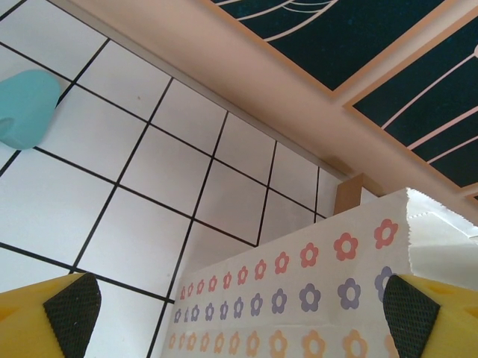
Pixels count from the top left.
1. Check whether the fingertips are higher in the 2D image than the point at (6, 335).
yes
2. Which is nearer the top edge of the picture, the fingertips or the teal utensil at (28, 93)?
the teal utensil at (28, 93)
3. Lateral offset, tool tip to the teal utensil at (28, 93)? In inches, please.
8.8 in left
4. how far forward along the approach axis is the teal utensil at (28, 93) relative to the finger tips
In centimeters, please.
~24.8 cm
